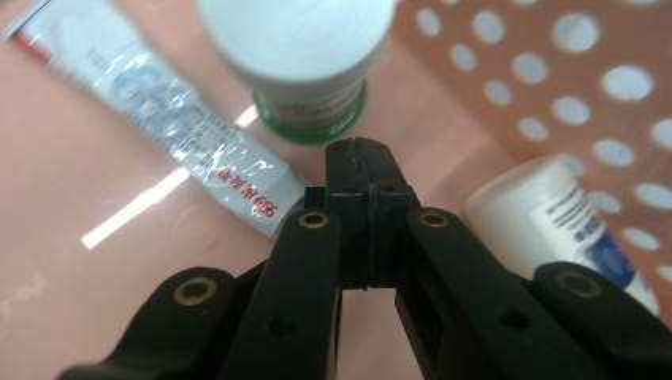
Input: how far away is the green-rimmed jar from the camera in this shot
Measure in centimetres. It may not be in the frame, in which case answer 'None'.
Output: Roughly 6.8 centimeters.
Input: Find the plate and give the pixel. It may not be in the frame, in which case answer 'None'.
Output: None
